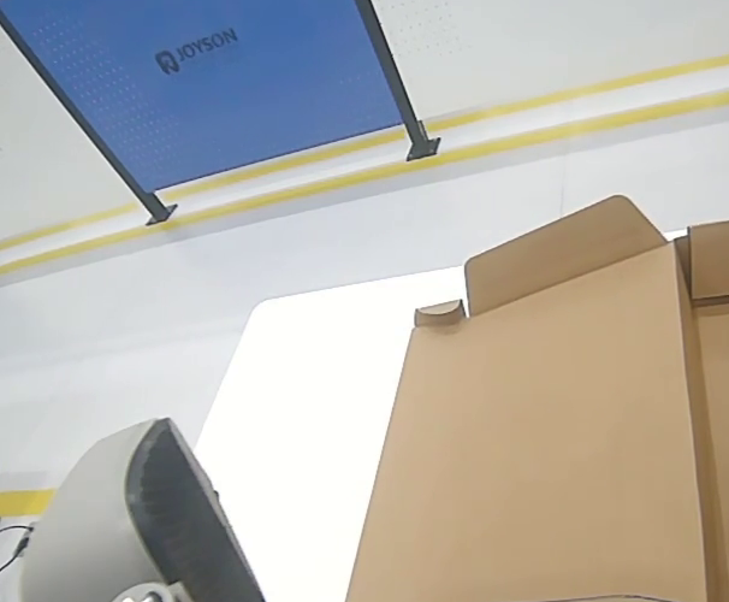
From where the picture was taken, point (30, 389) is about 256.3 centimetres away.
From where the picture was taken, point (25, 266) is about 360.3 centimetres away.
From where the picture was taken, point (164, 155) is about 316.2 centimetres away.
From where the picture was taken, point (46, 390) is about 250.8 centimetres away.
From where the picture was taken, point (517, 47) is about 236.0 centimetres away.
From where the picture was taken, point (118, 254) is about 317.7 centimetres away.
